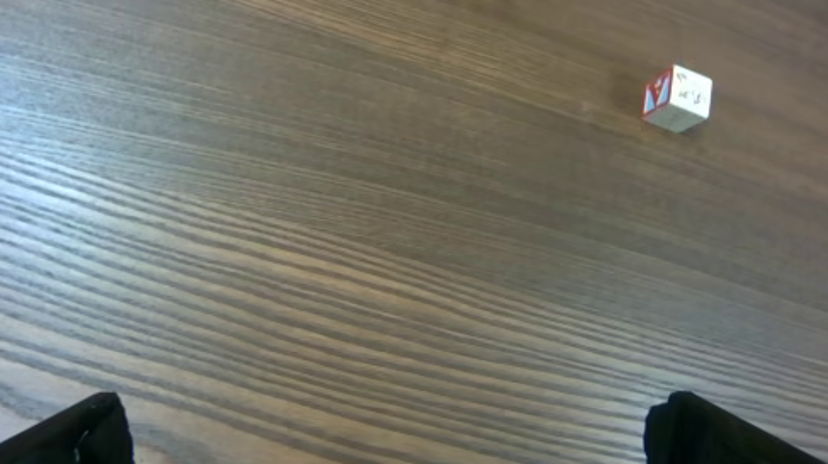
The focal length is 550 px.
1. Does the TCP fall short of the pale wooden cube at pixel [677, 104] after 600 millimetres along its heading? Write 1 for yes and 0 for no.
0
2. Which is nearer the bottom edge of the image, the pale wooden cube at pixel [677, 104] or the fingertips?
The fingertips are nearer the bottom of the image than the pale wooden cube at pixel [677, 104].
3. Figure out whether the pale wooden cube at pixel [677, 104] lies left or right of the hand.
Hmm, right.
